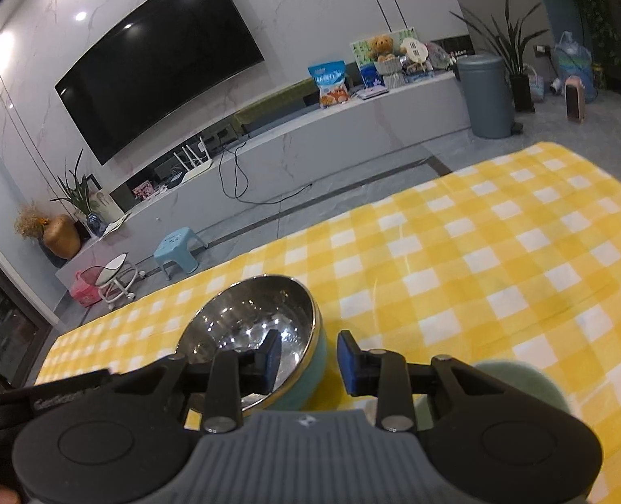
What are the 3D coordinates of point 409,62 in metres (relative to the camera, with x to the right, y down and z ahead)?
(0.487, -0.947, 1.237)

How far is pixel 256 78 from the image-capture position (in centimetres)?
138.1

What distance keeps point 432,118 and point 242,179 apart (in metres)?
0.983

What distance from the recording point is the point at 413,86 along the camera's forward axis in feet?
3.928

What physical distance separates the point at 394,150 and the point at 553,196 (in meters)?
1.218

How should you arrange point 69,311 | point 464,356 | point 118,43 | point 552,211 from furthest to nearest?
point 69,311 > point 118,43 > point 552,211 > point 464,356

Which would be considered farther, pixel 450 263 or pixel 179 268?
pixel 179 268

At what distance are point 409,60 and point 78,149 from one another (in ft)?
6.608

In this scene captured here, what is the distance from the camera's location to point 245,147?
143.3 centimetres

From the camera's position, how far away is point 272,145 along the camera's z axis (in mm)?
1371

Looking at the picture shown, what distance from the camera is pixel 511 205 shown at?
27.7 centimetres

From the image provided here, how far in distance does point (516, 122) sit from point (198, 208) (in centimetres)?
173.1

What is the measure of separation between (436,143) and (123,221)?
1.771 m

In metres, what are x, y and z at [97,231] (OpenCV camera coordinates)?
(-1.420, -0.156, 1.666)

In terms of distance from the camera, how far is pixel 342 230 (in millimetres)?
369

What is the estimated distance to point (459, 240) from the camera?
276 millimetres

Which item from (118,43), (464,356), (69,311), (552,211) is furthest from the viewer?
(69,311)

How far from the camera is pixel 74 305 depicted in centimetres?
183.5

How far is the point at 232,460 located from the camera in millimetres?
44

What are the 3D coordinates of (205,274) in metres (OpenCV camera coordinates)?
(-0.155, 0.033, 0.431)

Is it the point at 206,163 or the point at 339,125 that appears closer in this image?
the point at 339,125

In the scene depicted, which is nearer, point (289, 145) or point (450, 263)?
point (450, 263)

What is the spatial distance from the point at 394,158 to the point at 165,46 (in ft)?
4.239
